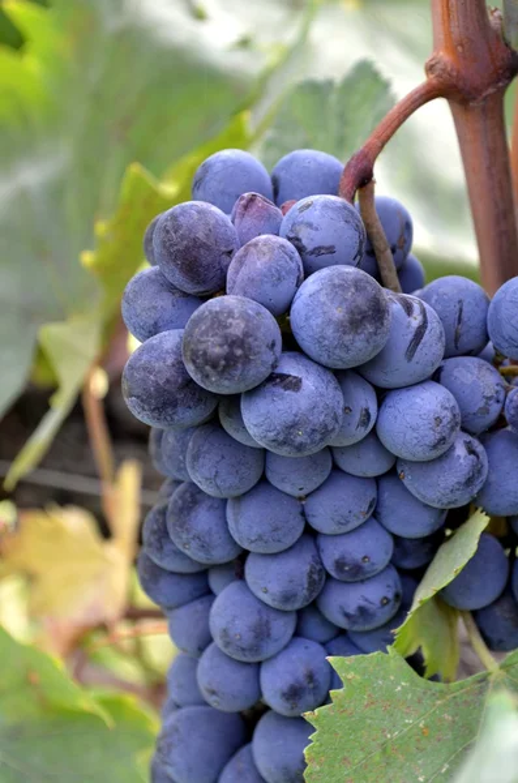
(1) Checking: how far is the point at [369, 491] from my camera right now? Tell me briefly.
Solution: Approximately 20.9 cm.
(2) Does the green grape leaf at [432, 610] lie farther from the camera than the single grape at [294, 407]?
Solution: Yes
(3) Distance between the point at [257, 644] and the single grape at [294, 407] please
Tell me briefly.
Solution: Close to 5.1 cm.
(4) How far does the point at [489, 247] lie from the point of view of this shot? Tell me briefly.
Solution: 23.0 cm, roughly.
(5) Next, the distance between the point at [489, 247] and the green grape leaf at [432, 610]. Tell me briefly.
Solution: ~6.5 cm
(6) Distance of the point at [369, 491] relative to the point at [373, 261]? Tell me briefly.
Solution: Roughly 3.9 cm.
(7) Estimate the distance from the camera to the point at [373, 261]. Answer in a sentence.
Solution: The point at [373, 261] sits about 21.5 cm away.
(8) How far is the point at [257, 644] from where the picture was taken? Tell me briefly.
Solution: Around 21.6 cm.
